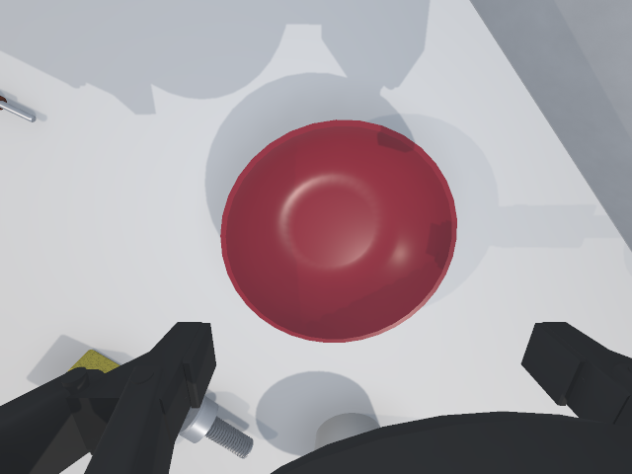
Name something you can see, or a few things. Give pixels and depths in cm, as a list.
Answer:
- bowl [339, 231]: 19.6 cm
- bolt [214, 430]: 23.2 cm

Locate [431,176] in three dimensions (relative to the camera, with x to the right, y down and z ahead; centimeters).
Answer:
(6.4, -3.4, 15.7)

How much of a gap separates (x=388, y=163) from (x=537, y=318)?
7.41 inches

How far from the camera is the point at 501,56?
0.550 feet

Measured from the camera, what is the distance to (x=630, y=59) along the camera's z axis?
254 mm

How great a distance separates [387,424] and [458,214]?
205 mm

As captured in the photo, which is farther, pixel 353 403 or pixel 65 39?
pixel 353 403

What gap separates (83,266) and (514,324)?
0.333m

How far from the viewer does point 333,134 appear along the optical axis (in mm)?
153

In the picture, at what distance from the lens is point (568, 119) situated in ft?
1.191

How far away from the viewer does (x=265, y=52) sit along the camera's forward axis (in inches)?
6.38

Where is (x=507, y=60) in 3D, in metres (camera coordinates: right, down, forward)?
(0.113, -0.104, 0.168)

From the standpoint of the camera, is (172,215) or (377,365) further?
(377,365)

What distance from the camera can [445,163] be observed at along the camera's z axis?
187 mm

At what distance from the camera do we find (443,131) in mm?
181

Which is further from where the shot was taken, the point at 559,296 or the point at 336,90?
the point at 559,296

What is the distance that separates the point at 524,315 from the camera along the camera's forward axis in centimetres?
23.1

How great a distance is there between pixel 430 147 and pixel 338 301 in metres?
0.120
